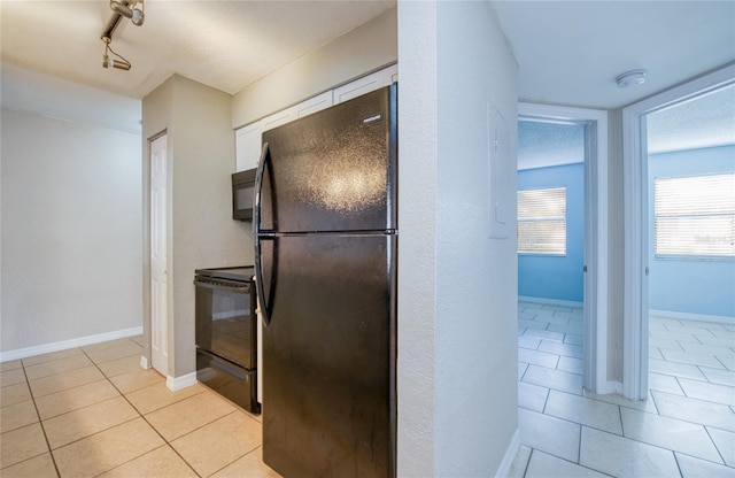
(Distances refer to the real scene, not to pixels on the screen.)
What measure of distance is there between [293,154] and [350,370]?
957 millimetres

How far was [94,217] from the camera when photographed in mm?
3502

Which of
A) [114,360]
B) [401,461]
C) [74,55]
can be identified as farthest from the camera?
[114,360]

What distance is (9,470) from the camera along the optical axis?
157cm

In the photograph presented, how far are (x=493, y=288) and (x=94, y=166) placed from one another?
172 inches

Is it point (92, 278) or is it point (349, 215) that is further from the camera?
point (92, 278)

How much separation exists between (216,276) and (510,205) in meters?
2.07

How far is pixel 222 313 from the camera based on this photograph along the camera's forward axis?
2270 mm

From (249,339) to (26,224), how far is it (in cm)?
295

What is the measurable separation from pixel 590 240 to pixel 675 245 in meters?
3.59

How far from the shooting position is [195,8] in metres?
1.66

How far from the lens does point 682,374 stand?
2.73 m

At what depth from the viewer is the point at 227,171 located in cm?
274

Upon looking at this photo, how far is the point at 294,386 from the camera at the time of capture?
138 cm

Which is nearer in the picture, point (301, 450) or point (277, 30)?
point (301, 450)

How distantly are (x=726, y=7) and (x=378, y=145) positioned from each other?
1.75 meters

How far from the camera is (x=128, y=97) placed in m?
2.80

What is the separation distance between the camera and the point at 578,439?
1.87 meters

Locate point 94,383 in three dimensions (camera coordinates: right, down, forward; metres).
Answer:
(-2.26, 1.20, 2.54)

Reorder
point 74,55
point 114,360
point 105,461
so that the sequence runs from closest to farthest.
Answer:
1. point 105,461
2. point 74,55
3. point 114,360

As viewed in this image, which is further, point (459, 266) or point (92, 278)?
point (92, 278)

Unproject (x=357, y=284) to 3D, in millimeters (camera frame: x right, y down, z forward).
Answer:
(-37, 172, 1158)

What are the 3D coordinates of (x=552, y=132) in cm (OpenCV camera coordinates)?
(227, -130, 374)
